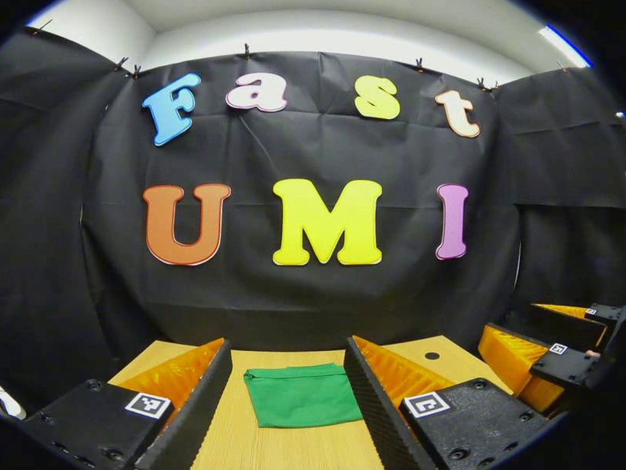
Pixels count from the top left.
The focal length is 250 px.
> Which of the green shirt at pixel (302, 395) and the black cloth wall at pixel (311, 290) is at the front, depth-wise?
The green shirt
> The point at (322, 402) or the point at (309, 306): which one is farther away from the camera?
The point at (309, 306)
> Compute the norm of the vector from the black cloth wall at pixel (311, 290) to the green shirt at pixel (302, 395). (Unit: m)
0.353 m
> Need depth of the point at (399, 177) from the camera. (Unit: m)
0.771 m
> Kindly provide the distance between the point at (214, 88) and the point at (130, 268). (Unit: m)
0.786 m
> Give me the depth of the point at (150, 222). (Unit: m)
0.681 m
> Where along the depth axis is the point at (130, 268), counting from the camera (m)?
0.662 m
